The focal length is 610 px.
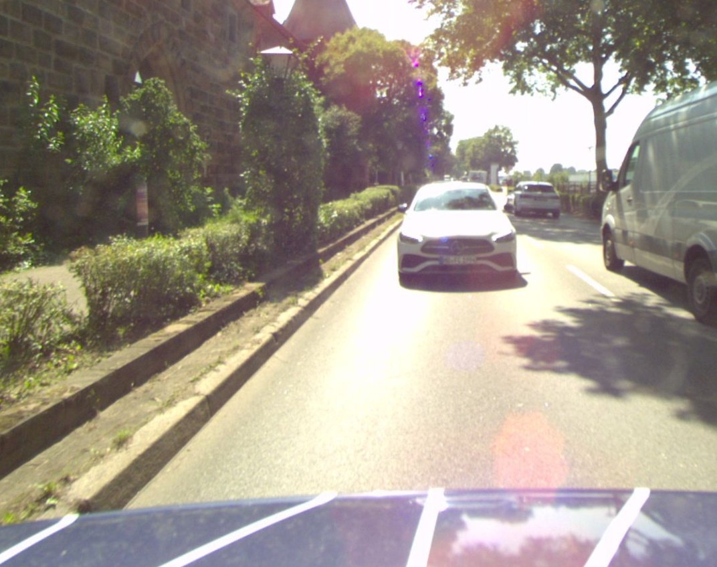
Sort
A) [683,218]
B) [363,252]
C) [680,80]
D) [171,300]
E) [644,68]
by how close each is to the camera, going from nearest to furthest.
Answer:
1. [171,300]
2. [683,218]
3. [363,252]
4. [644,68]
5. [680,80]

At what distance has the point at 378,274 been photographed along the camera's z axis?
35.1 ft

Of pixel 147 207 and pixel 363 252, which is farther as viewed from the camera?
pixel 147 207

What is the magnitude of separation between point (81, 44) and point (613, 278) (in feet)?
42.2

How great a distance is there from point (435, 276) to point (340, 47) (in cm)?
3281

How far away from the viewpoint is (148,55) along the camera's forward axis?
1783cm

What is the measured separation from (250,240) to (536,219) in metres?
18.1

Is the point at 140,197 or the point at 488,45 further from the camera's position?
the point at 488,45

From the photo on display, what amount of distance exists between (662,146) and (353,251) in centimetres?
718

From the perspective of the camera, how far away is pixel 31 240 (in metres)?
10.8

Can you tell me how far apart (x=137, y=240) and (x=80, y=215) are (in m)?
1.17

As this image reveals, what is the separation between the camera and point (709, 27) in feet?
73.5

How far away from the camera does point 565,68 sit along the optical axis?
116 feet

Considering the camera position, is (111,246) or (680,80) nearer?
(111,246)

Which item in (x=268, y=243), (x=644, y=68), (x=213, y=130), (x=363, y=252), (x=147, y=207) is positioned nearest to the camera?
(x=268, y=243)

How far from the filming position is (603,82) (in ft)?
92.1

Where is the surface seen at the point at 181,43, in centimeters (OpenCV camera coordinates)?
(-562, -776, 1964)

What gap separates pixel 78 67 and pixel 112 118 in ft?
6.96

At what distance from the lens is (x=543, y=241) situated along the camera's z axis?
15.4 m

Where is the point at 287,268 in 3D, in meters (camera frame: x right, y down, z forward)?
(-0.97, -0.25, 9.21)

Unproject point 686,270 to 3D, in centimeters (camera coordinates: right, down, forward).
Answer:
(354, -12, 620)

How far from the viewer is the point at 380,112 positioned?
34383mm

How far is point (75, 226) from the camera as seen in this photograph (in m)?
12.5
